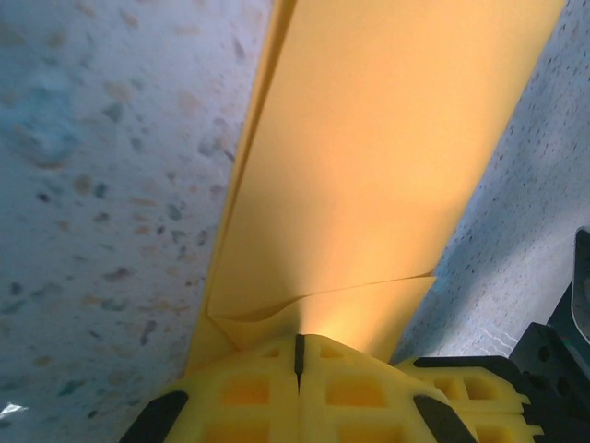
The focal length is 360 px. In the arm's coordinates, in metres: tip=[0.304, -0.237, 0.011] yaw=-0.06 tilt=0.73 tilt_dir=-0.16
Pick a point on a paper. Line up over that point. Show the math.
Paper: at (385, 103)
Where the gripper would land: (292, 346)
Offset right in the image ≈ 0.026 m
Offset up in the image ≈ 0.059 m
Image right, in the arm's axes = (cos(yaw), sin(yaw)) = (cos(-0.06), sin(-0.06)) = (0.998, -0.060)
Image up, in the arm's axes = (-sin(yaw), cos(yaw)) = (0.060, 0.998)
Move = offset right × image right + offset up × image up = 0.026 × (0.998, -0.060) + 0.059 × (0.060, 0.998) = (0.029, 0.057) m
Target = tip + move = (0.304, -0.237) + (0.029, 0.057) = (0.333, -0.180) m
Distance to move = √(0.029² + 0.057²) = 0.064 m
Lined up before the move (within 0.02 m)? 0.064 ≥ 0.02, so no
